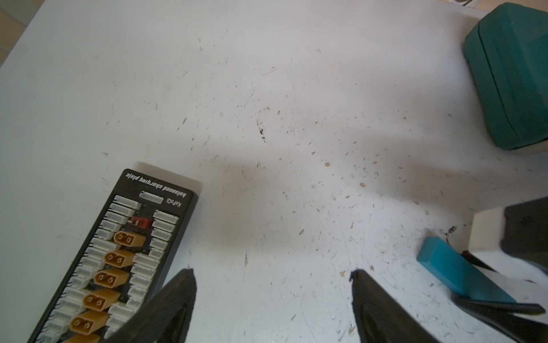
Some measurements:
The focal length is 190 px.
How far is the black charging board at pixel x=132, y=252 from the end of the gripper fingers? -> 0.139 metres
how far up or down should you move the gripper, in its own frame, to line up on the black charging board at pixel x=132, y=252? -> down: 0.045 metres
